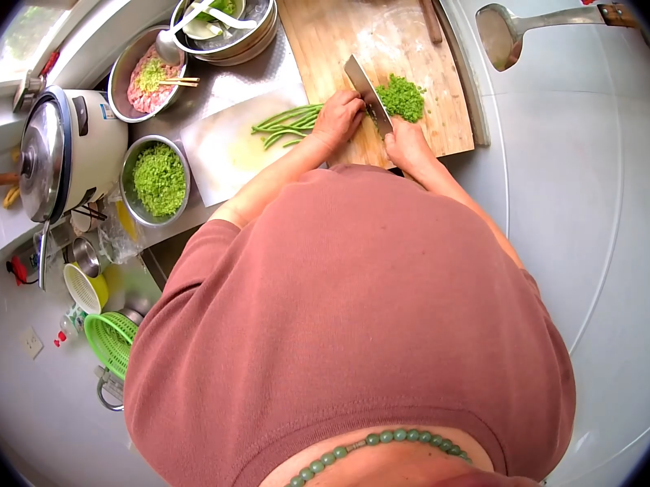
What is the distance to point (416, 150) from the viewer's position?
0.341m

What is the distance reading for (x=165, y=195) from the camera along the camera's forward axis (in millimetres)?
476

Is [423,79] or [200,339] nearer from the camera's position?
[200,339]

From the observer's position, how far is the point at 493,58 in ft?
0.693

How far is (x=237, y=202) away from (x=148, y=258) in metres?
0.521

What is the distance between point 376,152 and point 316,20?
0.324 meters

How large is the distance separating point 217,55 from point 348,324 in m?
0.475

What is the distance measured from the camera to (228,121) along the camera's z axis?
1.497ft

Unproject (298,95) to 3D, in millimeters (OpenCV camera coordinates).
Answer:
(-55, -304, 448)

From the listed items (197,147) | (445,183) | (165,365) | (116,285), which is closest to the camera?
(165,365)

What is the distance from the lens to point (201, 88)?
0.430m

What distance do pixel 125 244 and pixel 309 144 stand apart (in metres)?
0.557

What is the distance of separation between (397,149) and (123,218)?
2.182ft

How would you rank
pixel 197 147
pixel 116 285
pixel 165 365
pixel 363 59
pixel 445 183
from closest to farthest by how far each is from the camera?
pixel 165 365 → pixel 445 183 → pixel 363 59 → pixel 197 147 → pixel 116 285

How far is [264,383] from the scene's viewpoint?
12.5 centimetres

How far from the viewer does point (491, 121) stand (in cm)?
41.2

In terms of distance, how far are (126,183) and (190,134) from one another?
207mm

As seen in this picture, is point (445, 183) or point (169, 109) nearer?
point (445, 183)

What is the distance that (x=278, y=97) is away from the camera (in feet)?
1.469

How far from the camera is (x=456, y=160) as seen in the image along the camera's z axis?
604 mm

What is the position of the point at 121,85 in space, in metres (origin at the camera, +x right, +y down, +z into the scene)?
(-0.482, -0.374, 0.350)

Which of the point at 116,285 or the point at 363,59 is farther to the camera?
the point at 116,285

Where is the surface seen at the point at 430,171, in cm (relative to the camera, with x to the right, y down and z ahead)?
(15.6, -10.6, 33.7)
